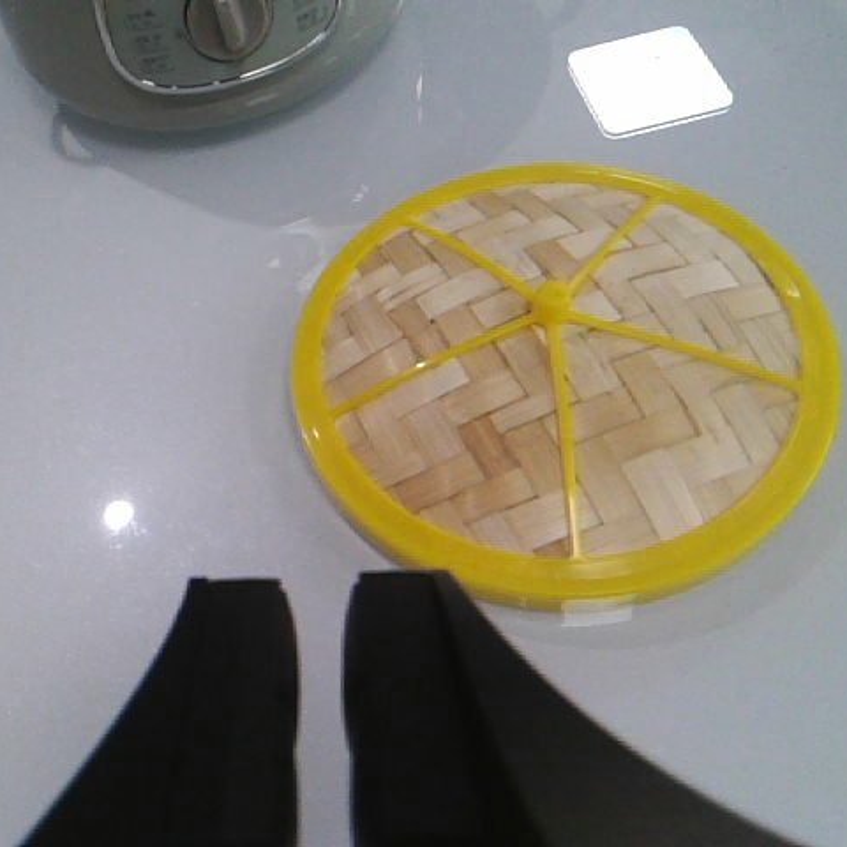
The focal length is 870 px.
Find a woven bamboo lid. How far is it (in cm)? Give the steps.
Position in the image: (567, 374)
Edge pixels: (293, 385), (839, 385)
Size in pixels = 839 - 293 = 546 px
Physical size ≈ 21.5 cm
Depth = focal length · physical size / size in pixels = 870 · 21.5 / 546 = 34.3 cm
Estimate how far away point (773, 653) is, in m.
0.309
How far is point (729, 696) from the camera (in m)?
0.303
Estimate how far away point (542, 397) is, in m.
0.338
